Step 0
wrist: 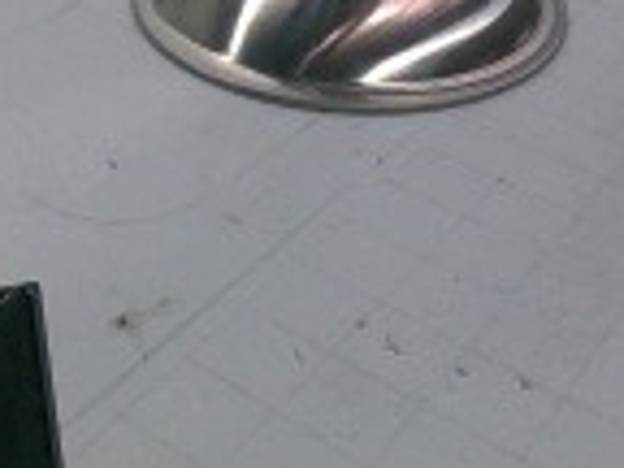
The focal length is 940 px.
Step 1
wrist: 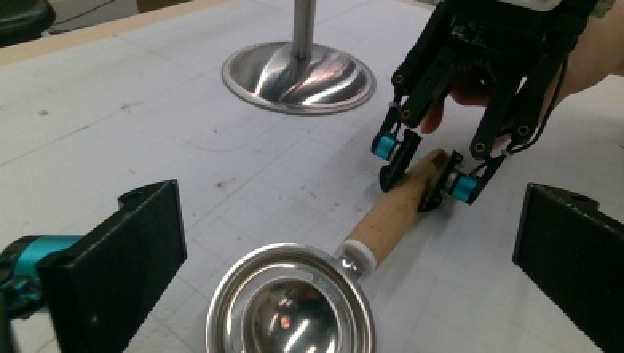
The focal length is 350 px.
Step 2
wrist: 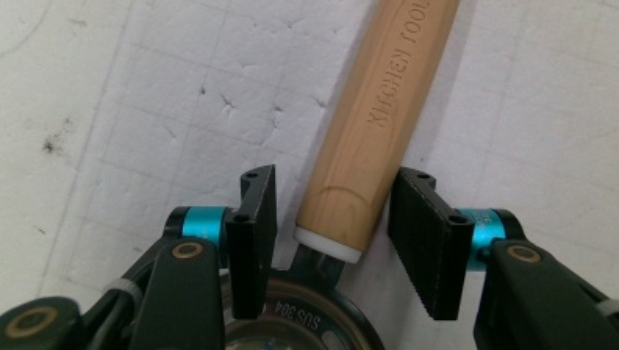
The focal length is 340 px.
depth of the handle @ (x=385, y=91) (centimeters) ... 9.3
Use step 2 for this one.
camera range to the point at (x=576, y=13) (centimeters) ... 11.5
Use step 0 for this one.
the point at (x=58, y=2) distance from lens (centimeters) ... 32.6
